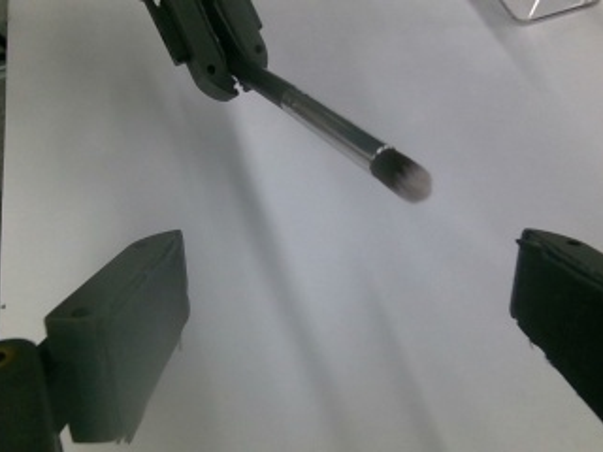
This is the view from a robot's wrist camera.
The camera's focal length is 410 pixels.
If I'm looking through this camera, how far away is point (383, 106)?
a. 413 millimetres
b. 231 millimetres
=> b
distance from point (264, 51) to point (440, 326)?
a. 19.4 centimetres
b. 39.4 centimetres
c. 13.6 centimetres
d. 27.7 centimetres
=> c
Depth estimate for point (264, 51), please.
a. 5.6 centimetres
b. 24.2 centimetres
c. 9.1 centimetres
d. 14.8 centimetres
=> d
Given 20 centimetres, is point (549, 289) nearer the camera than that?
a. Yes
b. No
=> a
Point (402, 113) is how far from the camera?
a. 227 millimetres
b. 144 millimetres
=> a
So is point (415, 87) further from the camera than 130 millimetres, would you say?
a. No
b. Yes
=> b
